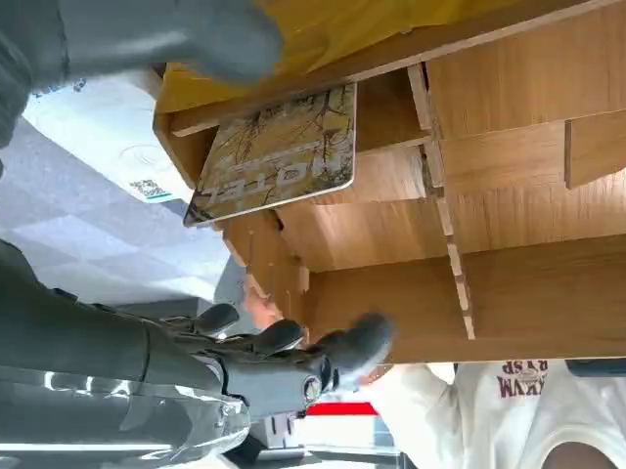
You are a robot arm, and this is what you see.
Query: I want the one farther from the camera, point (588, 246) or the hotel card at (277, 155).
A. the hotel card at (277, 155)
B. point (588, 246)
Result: B
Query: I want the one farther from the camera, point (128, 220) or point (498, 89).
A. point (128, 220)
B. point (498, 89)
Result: A
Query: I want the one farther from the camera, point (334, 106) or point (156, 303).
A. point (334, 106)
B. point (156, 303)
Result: B
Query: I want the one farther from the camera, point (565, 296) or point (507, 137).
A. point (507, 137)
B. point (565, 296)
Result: B
